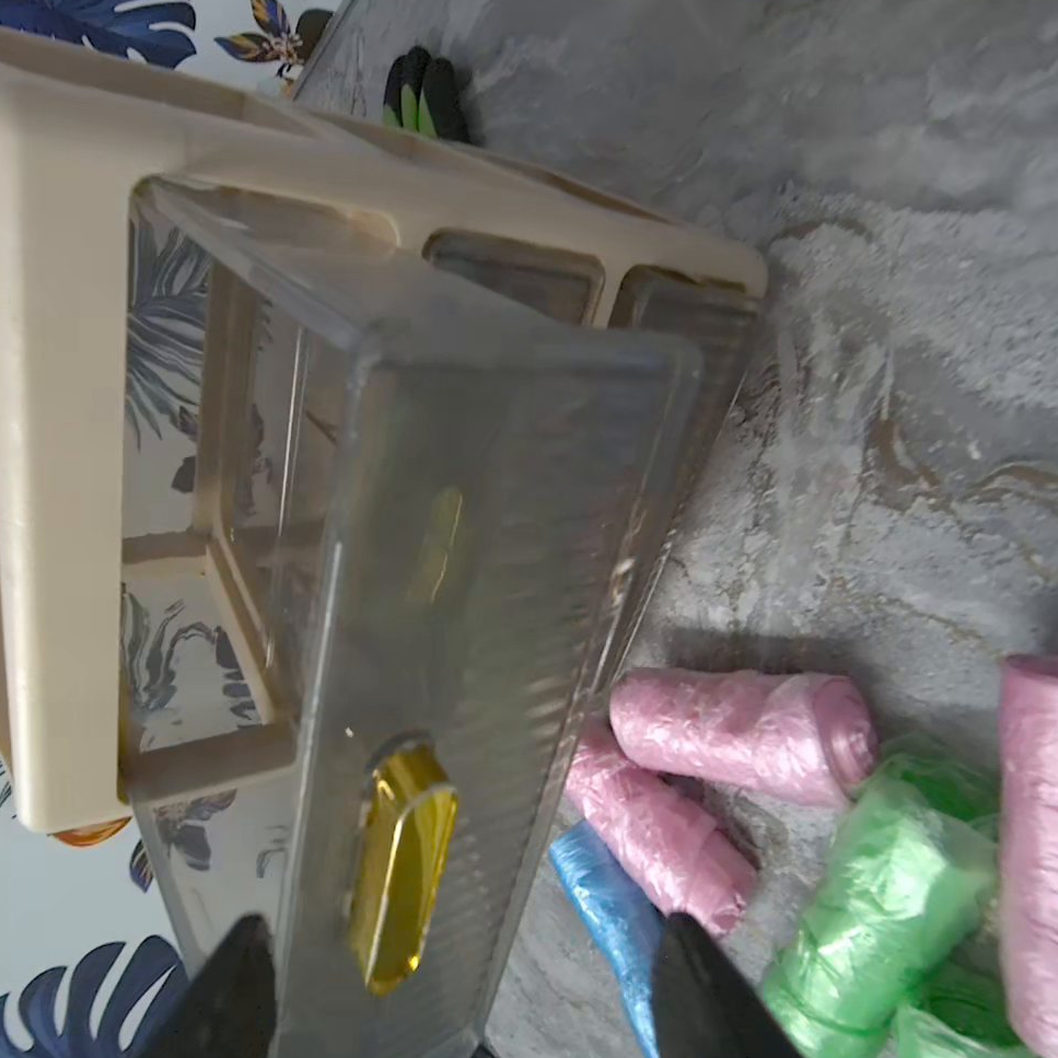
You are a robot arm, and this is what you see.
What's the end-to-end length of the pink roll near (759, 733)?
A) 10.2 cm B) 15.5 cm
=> A
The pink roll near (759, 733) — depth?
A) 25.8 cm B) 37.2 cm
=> A
